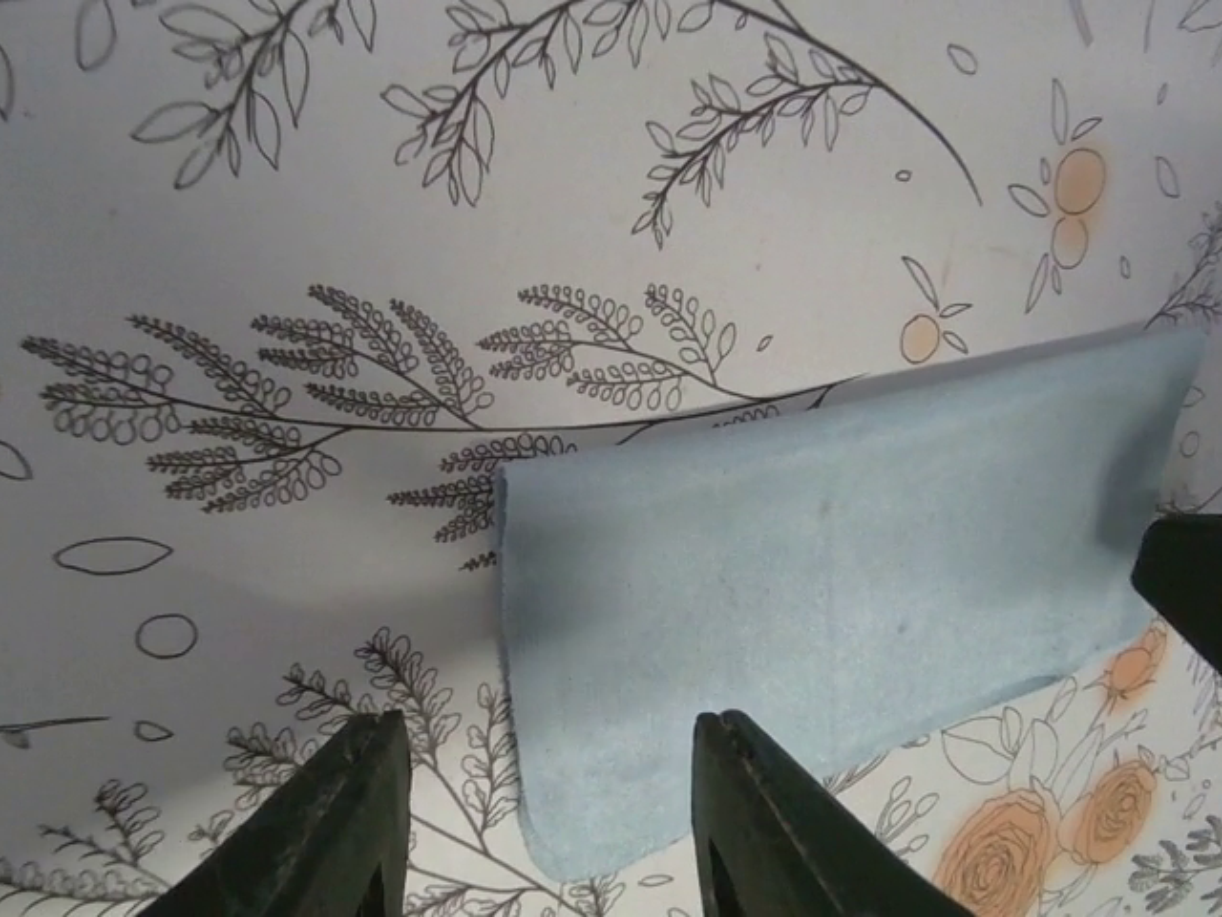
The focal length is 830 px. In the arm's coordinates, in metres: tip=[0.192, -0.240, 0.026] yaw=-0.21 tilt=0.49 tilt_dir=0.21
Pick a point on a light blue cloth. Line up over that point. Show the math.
Light blue cloth: at (846, 612)
Spot straight below the gripper: (486, 679)
Error right in the picture ≈ 0.064 m
Error up in the picture ≈ -0.004 m
Picture right, in the arm's axes = (cos(yaw), sin(yaw)) = (cos(-0.21), sin(-0.21)) = (0.978, -0.208)
Picture up, in the arm's axes = (-sin(yaw), cos(yaw)) = (0.208, 0.978)
Move = error right × picture right + error up × picture up = 0.064 × (0.978, -0.208) + (-0.004) × (0.208, 0.978) = (0.062, -0.017) m
New position = tip + move = (0.192, -0.240) + (0.062, -0.017) = (0.254, -0.257) m
Distance to move = √(0.062² + (-0.017)²) = 0.064 m
Lined up before moving (within 0.02 m)? 0.064 ≥ 0.02, so no
